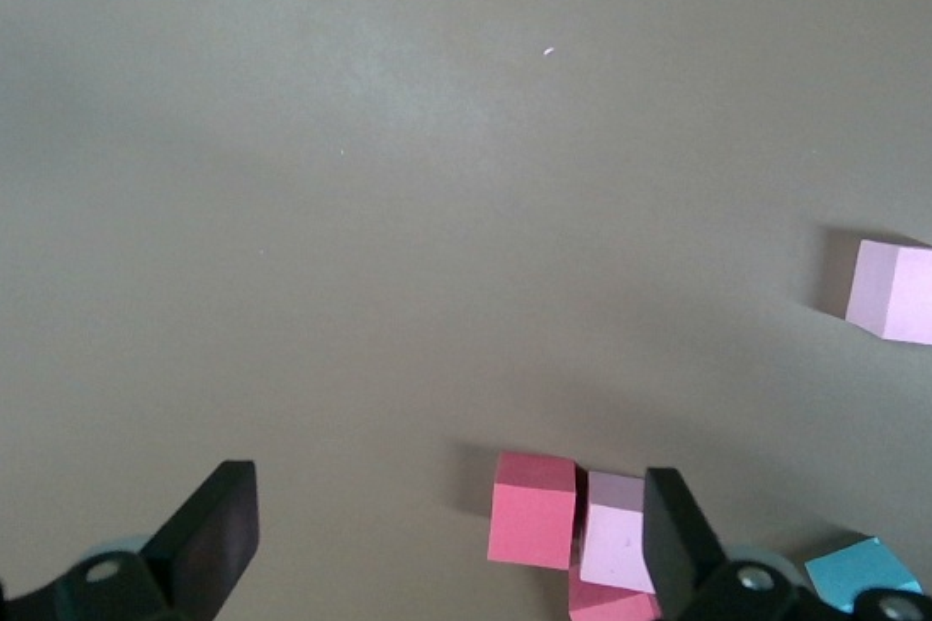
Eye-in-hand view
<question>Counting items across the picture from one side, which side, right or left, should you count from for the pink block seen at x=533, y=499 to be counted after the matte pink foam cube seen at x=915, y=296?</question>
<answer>Right.</answer>
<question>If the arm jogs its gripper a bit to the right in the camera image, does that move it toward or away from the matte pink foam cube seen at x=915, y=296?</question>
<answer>Toward.</answer>
